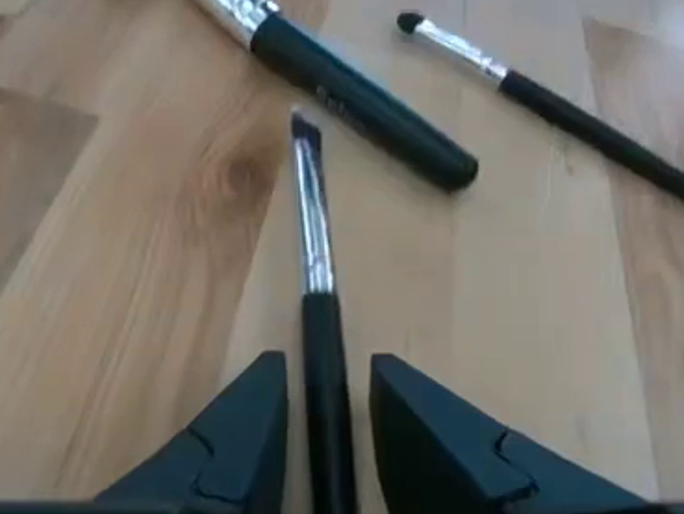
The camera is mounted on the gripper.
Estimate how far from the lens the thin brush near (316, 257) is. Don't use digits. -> thirteen centimetres
